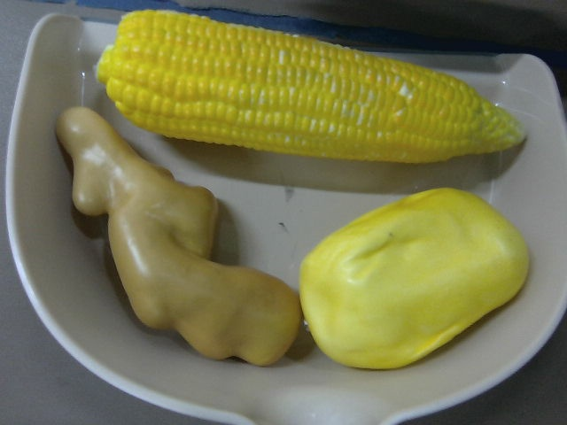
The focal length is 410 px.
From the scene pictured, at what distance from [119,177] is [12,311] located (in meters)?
0.10

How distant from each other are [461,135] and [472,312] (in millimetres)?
75

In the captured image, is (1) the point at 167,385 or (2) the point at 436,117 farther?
(2) the point at 436,117

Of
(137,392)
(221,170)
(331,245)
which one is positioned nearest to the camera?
(137,392)

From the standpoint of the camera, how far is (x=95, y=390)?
198 millimetres

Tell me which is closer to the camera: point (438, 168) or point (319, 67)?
point (319, 67)

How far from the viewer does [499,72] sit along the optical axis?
8.63 inches

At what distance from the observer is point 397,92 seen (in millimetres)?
168

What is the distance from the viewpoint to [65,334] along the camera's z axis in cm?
13.6

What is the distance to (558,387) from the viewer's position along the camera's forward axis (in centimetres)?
21.3

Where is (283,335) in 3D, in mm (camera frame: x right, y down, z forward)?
(0, 46, 157)

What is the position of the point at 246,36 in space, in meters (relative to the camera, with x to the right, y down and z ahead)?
(-0.015, -0.072, 0.166)

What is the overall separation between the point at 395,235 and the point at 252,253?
76mm

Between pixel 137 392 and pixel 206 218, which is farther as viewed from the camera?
pixel 206 218

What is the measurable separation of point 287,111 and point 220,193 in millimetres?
59

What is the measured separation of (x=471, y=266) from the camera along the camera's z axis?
0.496ft

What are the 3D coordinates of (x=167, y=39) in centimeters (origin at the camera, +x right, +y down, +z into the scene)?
(-4.6, -6.9, 16.2)

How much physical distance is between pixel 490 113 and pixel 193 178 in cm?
14.0

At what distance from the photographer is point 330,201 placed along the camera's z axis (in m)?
0.21

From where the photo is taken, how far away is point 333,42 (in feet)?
0.71

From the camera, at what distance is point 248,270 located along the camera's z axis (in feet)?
0.53

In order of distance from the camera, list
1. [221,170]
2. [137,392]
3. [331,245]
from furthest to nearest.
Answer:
[221,170] → [331,245] → [137,392]

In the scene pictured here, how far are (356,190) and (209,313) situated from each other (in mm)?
99
